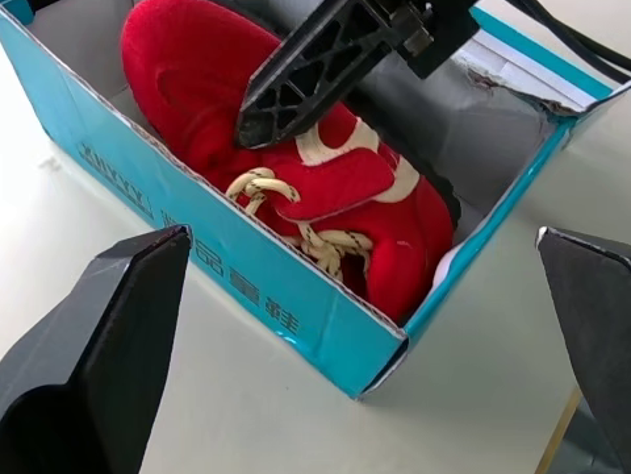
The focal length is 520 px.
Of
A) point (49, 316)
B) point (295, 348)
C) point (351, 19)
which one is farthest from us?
point (295, 348)

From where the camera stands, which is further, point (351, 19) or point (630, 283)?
point (351, 19)

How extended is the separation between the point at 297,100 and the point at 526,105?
0.092m

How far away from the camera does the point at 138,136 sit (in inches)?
6.39

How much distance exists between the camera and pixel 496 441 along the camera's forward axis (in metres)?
0.203

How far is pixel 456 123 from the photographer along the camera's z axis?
0.226 meters

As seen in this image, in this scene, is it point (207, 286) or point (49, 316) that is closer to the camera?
point (49, 316)

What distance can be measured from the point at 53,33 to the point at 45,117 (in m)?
0.036

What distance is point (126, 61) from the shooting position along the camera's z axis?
187mm

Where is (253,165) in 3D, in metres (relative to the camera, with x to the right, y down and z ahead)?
(-0.023, -0.026, 0.189)

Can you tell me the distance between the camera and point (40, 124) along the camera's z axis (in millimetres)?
239

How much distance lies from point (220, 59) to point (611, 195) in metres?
0.216

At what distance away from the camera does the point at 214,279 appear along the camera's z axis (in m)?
0.217

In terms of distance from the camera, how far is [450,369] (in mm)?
214

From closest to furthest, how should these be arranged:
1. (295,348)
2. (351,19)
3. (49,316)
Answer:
1. (49,316)
2. (351,19)
3. (295,348)

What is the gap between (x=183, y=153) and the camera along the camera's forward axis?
0.192 meters

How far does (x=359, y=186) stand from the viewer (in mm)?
179

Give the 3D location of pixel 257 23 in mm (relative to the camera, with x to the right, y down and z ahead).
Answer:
(-25, -93, 221)

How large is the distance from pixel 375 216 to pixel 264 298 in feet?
0.164

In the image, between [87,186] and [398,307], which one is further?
[87,186]

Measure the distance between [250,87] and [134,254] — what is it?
11.7 cm

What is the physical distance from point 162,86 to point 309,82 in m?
0.054

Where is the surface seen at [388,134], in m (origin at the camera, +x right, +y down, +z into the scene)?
(0.033, -0.047, 0.235)
